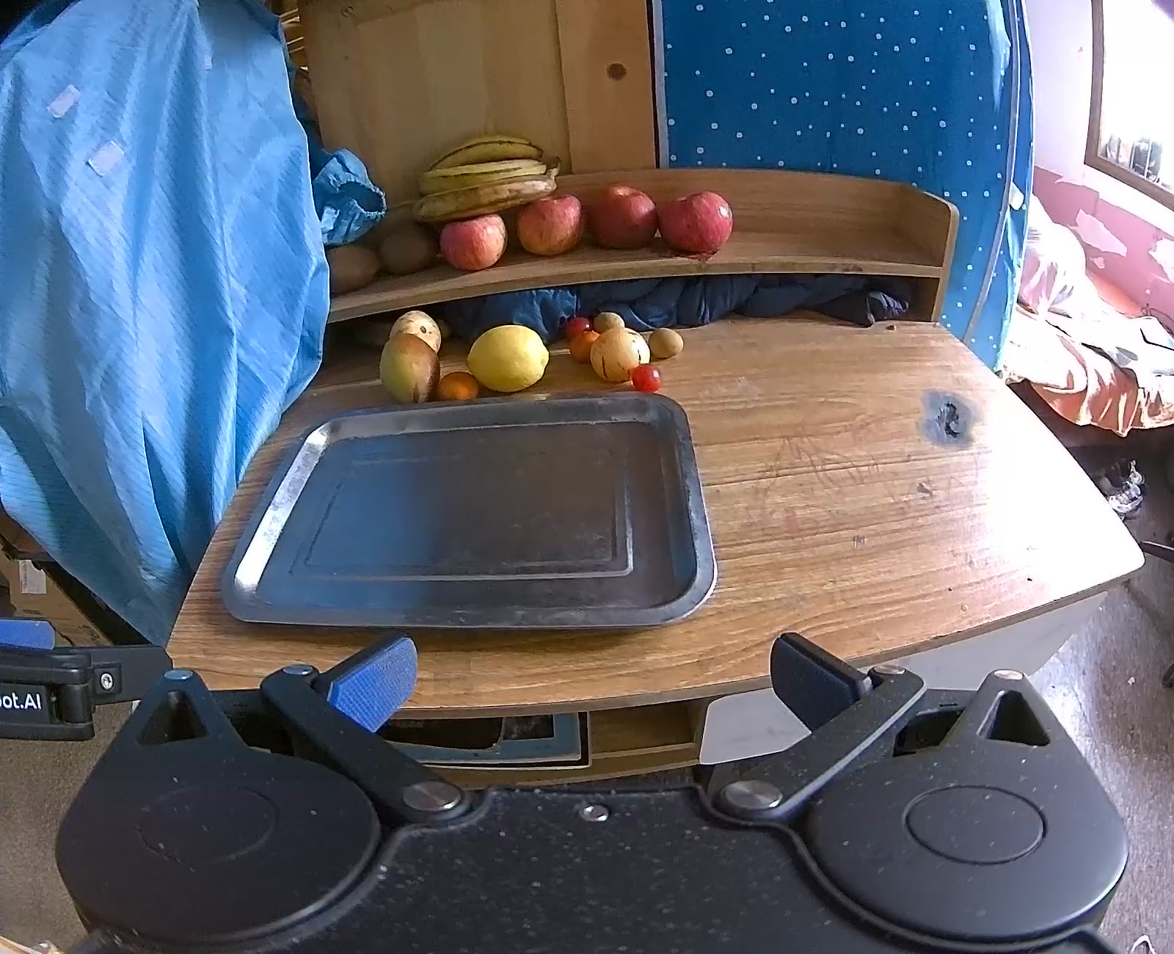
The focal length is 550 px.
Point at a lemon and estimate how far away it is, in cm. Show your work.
Position in the image: (507, 359)
Endpoints: (474, 375), (541, 341)
Size in pixels = √((541 - 474)² + (375 - 341)²) = 75 px
Physical size ≈ 5.9 cm
Distance = focal length × physical size / size in pixels = 550 × 5.9 / 75 = 43.3 cm
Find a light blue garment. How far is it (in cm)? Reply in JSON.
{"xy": [165, 299], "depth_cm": 30.7}
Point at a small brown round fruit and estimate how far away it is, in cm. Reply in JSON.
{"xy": [666, 343], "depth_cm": 45.3}
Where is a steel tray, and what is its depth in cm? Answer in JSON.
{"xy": [499, 511], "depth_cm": 34.4}
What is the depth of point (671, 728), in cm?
37.3
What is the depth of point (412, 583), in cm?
30.7
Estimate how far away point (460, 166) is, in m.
0.454
